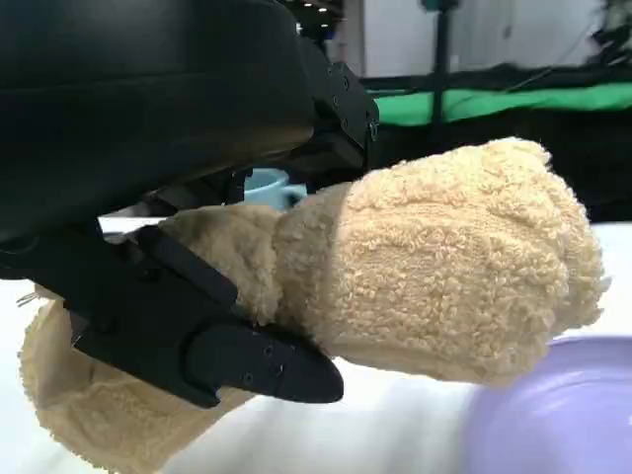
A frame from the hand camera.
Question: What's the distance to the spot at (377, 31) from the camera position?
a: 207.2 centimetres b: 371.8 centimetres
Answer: a

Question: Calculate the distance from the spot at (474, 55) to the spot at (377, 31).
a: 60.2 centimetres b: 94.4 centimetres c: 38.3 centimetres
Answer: a

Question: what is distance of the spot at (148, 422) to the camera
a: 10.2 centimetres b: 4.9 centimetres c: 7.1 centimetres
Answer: a

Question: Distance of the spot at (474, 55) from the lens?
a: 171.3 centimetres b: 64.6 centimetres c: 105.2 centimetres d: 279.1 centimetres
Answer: a

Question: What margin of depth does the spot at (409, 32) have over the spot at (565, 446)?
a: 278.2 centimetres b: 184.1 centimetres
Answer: b

